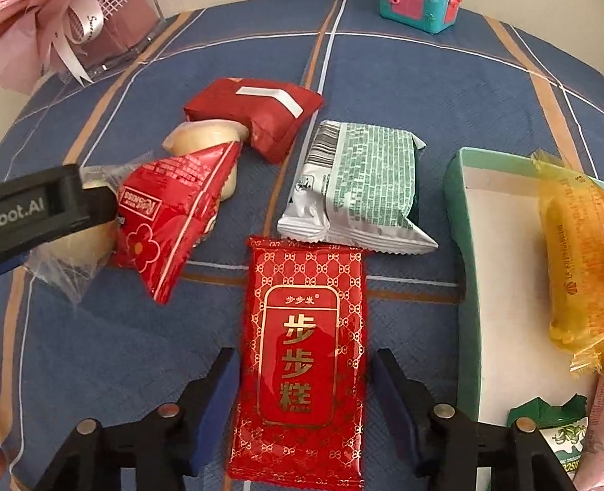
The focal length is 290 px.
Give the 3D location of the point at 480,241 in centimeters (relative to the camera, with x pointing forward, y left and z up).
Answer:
(13.0, -9.1, 0.4)

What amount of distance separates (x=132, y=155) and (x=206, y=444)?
20.3 centimetres

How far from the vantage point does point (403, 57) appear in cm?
19.6

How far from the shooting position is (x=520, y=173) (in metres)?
0.12

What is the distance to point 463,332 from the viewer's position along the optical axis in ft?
0.36

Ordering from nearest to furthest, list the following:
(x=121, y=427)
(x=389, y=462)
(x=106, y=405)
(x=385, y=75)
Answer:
(x=121, y=427)
(x=389, y=462)
(x=106, y=405)
(x=385, y=75)

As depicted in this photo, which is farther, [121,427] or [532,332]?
[532,332]

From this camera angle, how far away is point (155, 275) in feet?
0.35

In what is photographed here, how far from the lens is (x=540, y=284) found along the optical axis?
4.58 inches

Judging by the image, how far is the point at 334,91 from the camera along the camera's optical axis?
0.18m

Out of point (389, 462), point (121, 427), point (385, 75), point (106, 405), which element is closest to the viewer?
point (121, 427)

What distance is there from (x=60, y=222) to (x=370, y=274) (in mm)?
125

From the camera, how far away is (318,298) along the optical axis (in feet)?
0.40

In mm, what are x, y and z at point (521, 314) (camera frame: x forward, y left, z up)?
(113, -109, -31)

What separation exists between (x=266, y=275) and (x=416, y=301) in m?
0.07

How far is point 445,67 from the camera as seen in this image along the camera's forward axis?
0.19 metres

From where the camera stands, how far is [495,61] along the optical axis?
19.4cm

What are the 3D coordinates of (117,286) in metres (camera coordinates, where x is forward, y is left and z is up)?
(0.146, 0.108, -0.022)

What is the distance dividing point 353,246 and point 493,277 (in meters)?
0.07

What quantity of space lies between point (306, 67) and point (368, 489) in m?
0.27

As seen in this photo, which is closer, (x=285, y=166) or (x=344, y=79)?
(x=285, y=166)

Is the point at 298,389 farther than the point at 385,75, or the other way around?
the point at 385,75
